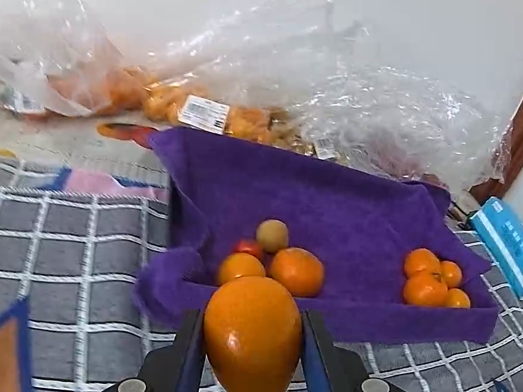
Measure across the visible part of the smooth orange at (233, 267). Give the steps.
Real size ~ 3.0 cm
Edge pixels: (217, 271), (261, 262)
Apparent size = sqrt((261 - 217)**2 + (271 - 262)**2) = 45 px
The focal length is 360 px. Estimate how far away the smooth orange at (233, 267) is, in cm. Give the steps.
Distance = focal length * real size / apparent size = 360 * 3.0 / 45 = 24.0 cm
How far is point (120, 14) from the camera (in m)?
0.400
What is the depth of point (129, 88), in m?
0.411
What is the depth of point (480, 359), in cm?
29.4
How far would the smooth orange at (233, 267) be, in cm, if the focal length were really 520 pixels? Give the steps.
Distance = focal length * real size / apparent size = 520 * 3.0 / 45 = 34.7 cm
